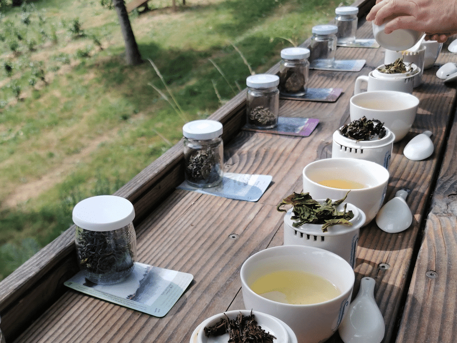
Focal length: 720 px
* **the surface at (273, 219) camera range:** 85.1 cm
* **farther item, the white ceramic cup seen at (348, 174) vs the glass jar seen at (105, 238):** the white ceramic cup
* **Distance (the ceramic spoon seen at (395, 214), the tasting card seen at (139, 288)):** 30.1 cm
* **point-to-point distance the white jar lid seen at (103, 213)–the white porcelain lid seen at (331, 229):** 23.4 cm
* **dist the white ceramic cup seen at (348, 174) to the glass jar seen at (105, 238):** 29.9 cm
